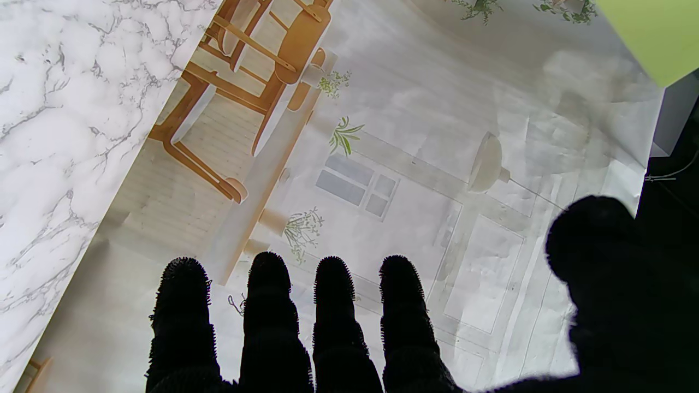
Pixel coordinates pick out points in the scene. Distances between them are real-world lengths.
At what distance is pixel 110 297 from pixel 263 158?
0.31 metres

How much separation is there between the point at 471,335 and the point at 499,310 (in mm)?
85

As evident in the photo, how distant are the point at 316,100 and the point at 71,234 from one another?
0.43 m

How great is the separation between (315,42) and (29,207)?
514 millimetres

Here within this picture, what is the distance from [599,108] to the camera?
75.2cm

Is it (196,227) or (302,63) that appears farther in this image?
(302,63)

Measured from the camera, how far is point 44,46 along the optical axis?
19.3 cm

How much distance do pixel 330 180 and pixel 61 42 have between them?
1.374ft

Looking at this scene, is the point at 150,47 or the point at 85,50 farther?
the point at 150,47

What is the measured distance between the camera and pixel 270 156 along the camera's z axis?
0.55m

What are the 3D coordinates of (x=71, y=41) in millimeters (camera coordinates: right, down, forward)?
(-195, -115, 212)

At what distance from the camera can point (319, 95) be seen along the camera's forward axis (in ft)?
1.95

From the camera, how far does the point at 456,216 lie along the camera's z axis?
0.62 m

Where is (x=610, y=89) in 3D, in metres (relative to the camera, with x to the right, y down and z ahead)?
(0.711, -0.295, 0.779)

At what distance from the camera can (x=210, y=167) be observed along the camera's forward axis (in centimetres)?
51.9

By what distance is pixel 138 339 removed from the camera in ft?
1.39

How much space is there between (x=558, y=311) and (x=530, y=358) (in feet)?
0.42

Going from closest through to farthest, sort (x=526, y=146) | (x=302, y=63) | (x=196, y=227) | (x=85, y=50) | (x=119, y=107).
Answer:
1. (x=85, y=50)
2. (x=119, y=107)
3. (x=196, y=227)
4. (x=302, y=63)
5. (x=526, y=146)

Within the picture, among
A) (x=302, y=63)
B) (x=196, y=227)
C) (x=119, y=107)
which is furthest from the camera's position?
(x=302, y=63)

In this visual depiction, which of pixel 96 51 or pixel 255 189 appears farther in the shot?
pixel 255 189

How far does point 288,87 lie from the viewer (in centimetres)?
57.7

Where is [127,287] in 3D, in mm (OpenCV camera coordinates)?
(-310, 126, 427)

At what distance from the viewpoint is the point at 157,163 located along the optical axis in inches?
19.14
